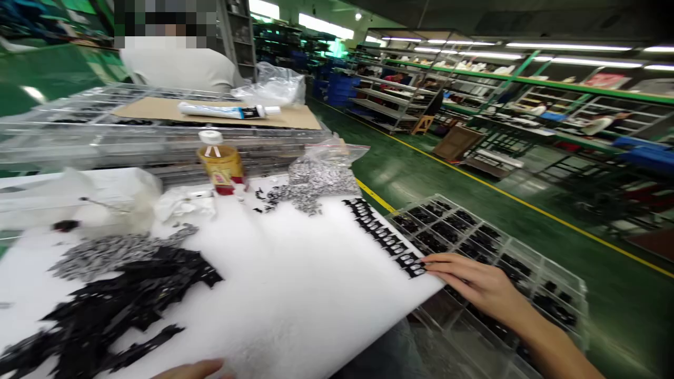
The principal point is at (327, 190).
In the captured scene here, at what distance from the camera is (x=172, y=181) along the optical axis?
382 mm

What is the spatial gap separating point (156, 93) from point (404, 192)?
6.245 feet

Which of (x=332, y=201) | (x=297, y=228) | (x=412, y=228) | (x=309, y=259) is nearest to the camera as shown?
(x=309, y=259)

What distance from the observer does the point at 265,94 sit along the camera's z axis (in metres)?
0.480

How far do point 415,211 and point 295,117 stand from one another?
2.097 feet

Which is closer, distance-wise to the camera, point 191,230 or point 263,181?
point 191,230

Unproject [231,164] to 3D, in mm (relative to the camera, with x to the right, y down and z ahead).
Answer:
(-184, -67, 321)

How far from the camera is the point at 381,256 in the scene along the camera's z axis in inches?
12.33

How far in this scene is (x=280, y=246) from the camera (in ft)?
0.990

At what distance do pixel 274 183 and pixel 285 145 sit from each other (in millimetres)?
137

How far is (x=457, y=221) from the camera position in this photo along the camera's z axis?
2.308 ft

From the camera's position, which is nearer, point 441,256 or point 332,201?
point 441,256

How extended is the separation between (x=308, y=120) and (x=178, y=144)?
30.7 centimetres

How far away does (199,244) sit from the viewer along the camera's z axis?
0.929 ft

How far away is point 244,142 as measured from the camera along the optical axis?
38.5 centimetres

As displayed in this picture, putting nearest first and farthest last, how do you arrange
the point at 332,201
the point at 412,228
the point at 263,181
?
the point at 332,201, the point at 263,181, the point at 412,228

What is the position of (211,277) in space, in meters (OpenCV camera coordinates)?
(-0.163, 0.163, 0.236)

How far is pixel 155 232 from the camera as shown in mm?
285

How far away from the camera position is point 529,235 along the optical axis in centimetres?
177.2

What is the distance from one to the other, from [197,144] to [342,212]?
364 mm

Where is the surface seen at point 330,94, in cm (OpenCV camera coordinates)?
(8.0, -301.8, 396.3)

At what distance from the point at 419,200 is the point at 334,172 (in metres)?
1.602
